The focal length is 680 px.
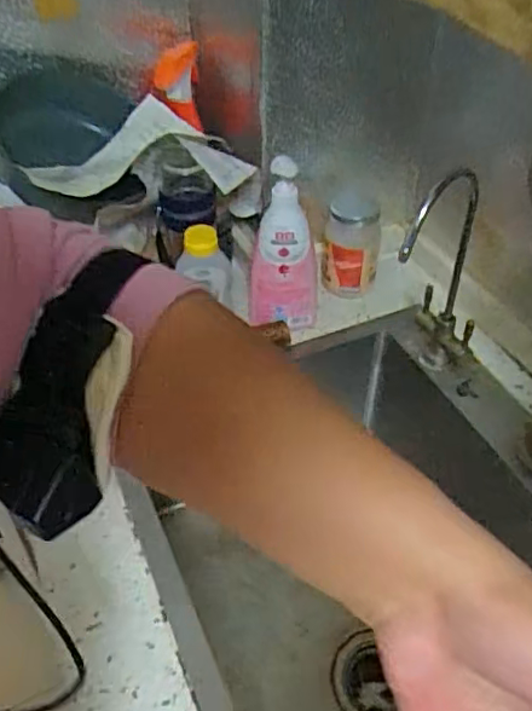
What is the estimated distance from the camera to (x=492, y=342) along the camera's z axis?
0.840 metres

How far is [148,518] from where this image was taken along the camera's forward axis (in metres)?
0.677

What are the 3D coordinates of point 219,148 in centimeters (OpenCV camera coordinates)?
(-5.5, -24.8, 80.4)

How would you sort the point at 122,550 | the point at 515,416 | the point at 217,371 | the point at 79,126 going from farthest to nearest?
1. the point at 79,126
2. the point at 515,416
3. the point at 122,550
4. the point at 217,371

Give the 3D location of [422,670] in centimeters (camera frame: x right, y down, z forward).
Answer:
(5.7, 11.5, 24.9)

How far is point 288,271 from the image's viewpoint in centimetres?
81.6

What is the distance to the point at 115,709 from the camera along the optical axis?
1.811 feet

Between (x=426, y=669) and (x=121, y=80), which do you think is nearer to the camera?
(x=426, y=669)

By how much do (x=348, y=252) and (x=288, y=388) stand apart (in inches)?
23.52

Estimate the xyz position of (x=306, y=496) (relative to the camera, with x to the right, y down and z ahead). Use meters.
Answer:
(0.016, 0.057, 0.275)

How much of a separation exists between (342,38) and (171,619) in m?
0.617

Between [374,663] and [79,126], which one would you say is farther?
[79,126]

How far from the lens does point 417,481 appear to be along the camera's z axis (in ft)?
0.852

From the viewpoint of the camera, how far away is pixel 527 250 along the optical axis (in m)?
0.773

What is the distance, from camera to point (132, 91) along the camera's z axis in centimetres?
95.3

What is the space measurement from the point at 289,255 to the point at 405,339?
19.0 cm

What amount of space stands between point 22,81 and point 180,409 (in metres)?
0.751

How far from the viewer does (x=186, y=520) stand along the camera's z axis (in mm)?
895

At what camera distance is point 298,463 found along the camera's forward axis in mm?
284

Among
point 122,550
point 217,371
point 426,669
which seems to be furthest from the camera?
point 122,550

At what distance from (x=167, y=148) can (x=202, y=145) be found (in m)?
0.041

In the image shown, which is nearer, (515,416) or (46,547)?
(46,547)

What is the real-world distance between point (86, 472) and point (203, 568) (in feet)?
2.027
